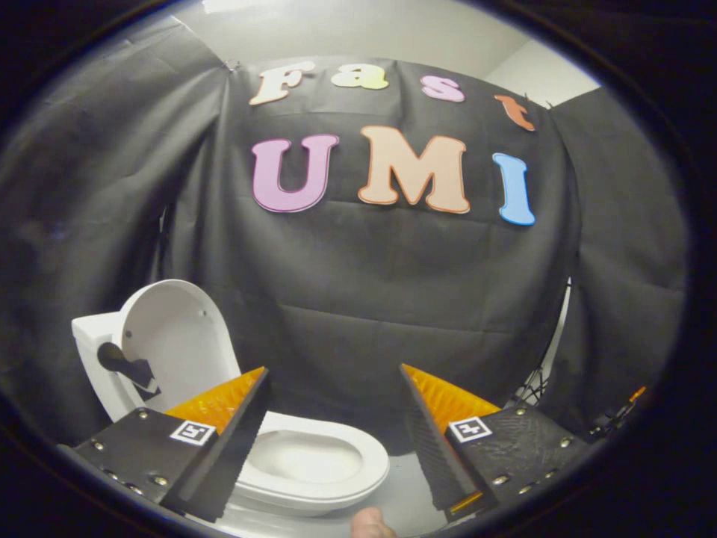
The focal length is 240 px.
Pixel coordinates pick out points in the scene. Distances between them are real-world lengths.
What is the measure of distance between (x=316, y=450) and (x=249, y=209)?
844 mm

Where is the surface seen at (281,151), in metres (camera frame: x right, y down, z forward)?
(-0.261, -0.487, 0.752)

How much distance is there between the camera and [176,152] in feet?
1.92

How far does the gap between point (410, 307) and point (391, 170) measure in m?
0.48

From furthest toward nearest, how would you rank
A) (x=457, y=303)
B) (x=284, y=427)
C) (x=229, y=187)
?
(x=229, y=187), (x=457, y=303), (x=284, y=427)

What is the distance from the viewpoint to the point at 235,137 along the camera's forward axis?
77.2 cm

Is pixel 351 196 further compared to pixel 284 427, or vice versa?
pixel 351 196

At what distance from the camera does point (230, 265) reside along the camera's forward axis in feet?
2.44

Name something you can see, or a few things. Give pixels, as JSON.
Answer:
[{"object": "toilet lid", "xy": [175, 336]}, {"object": "bowl", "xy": [308, 463]}, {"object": "tank", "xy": [92, 351]}]

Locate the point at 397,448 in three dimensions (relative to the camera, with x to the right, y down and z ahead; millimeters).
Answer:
(166, 746, 653)

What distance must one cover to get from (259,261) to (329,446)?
642 millimetres

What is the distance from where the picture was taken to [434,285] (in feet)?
2.24

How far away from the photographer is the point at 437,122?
2.311 feet

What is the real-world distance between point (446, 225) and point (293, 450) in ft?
2.65

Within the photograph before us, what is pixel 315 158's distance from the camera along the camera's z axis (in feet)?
2.40

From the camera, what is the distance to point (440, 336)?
0.67 metres

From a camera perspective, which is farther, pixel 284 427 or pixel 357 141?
pixel 357 141

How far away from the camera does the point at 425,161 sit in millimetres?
697
